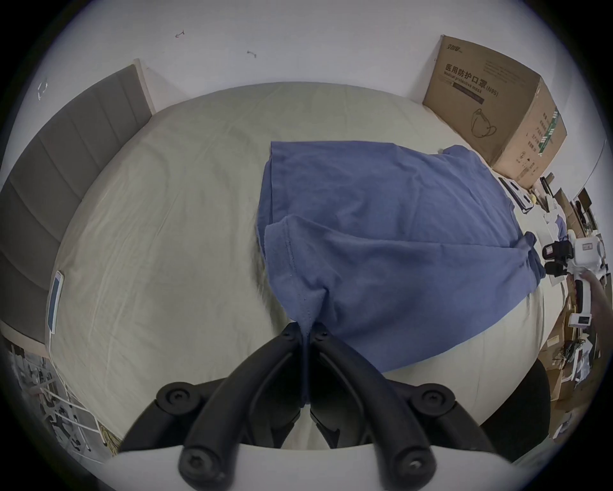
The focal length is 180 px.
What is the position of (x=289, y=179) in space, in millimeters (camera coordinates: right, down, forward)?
(-25, -97, 250)

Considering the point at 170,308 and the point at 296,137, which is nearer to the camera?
the point at 170,308

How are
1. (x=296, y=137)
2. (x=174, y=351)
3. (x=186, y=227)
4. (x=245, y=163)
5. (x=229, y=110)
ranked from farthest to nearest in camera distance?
(x=229, y=110)
(x=296, y=137)
(x=245, y=163)
(x=186, y=227)
(x=174, y=351)

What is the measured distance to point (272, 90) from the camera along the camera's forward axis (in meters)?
0.522

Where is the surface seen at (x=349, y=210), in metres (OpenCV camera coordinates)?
(0.053, -0.045, 0.224)

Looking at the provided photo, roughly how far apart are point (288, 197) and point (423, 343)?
240 mm

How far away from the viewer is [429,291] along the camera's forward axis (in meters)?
0.173

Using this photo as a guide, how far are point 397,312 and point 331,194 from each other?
0.167 meters

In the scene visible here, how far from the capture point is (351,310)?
0.159 metres

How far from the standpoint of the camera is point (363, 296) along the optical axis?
0.167 m

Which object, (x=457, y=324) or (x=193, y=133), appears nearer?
(x=457, y=324)

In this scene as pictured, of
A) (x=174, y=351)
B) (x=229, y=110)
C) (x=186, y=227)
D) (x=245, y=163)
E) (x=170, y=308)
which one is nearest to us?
(x=174, y=351)

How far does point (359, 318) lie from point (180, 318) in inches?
7.33

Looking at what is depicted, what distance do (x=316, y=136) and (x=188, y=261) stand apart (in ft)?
1.045

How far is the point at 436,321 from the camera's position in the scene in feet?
0.516

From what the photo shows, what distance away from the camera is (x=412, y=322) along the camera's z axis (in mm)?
161

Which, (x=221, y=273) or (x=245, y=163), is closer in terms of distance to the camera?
(x=221, y=273)

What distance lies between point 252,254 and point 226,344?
0.099 metres

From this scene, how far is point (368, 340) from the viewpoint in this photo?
6.02 inches

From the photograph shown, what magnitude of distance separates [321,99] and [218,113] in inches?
12.82

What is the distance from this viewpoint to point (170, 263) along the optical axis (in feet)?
0.603

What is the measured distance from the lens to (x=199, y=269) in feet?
0.601

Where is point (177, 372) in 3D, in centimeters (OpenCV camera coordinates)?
(-13.6, 13.4, 12.8)
